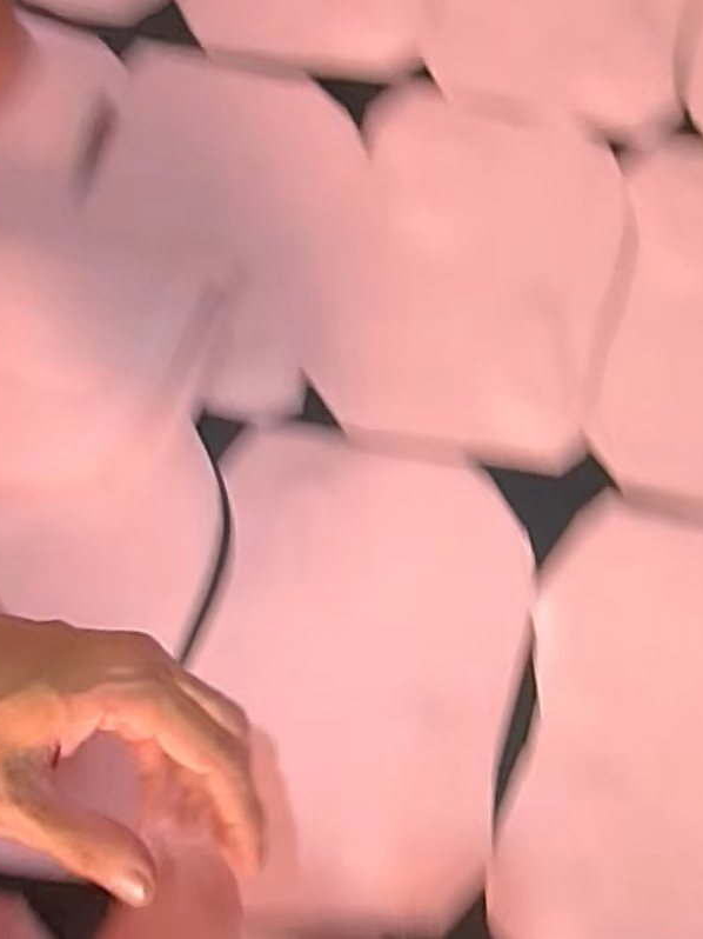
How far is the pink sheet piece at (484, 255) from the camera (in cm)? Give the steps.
Opposite edges: (516, 118), (437, 443)
True span ≈ 22.2 cm
Span in the image = √((516 - 437)² + (443 - 118)²) = 334 px
Focal length ≈ 820 px
Distance = focal length · true span / span in the image = 820 · 22.2 / 334 = 54.5 cm
